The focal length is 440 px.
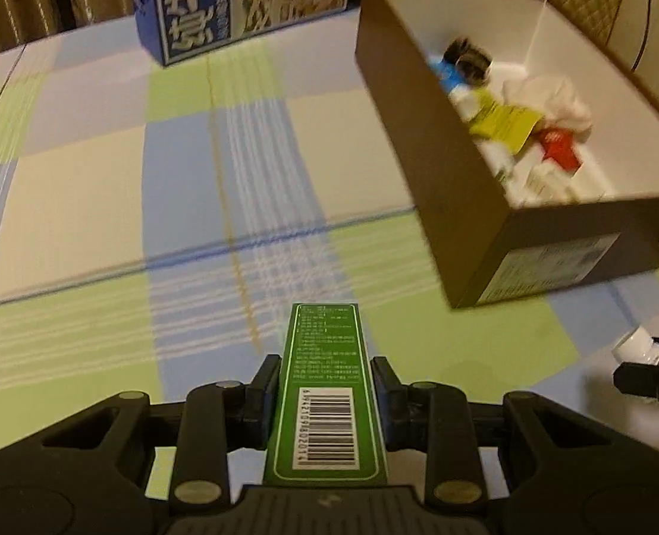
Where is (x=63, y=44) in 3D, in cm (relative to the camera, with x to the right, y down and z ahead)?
(-38.5, -32.0, 49.7)

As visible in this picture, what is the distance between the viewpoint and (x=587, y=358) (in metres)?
0.30

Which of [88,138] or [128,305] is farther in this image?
[88,138]

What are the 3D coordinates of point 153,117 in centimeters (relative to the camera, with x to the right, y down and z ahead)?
(-18.2, -15.5, 41.5)

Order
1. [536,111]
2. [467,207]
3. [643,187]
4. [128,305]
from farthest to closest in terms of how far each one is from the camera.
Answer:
1. [536,111]
2. [643,187]
3. [128,305]
4. [467,207]

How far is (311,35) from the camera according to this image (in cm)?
52.4

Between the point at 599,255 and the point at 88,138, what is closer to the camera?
the point at 599,255

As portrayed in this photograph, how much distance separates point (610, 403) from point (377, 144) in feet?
1.02

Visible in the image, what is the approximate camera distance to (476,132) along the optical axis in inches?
16.87

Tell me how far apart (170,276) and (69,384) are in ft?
0.37

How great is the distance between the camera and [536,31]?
48.2cm

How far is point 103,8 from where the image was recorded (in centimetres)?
118.9

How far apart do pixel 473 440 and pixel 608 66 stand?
0.48m

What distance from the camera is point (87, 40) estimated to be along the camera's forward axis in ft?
1.65

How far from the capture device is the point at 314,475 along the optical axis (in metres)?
0.08

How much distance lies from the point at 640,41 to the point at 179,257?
3.171ft

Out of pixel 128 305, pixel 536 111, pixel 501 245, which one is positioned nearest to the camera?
pixel 501 245

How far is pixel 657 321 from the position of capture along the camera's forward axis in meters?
0.32

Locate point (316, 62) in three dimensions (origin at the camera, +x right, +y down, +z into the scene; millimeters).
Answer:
(-16, -243, 488)

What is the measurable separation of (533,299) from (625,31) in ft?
2.64

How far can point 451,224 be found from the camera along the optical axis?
30.2 cm

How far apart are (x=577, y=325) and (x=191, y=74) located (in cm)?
47.1

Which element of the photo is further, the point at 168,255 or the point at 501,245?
the point at 168,255
